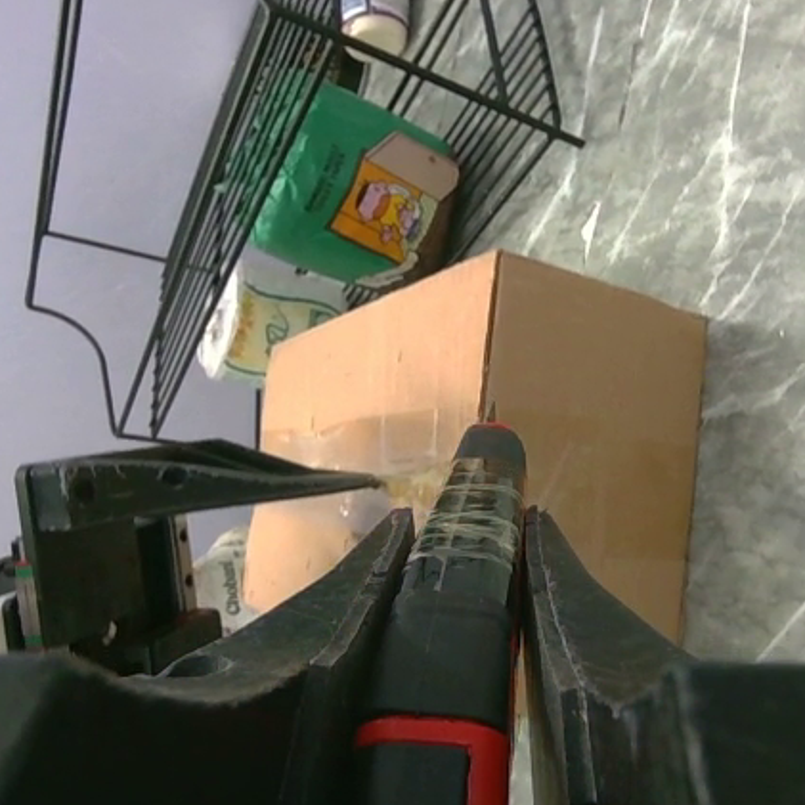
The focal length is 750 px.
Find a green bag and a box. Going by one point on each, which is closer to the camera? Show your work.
Green bag: at (358, 192), depth ≈ 44.6 cm
Box: at (580, 362), depth ≈ 26.8 cm
Comparison: 26.8 < 44.6
Answer: box
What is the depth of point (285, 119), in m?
0.426
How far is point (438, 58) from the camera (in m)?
0.579
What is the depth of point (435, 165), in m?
0.473
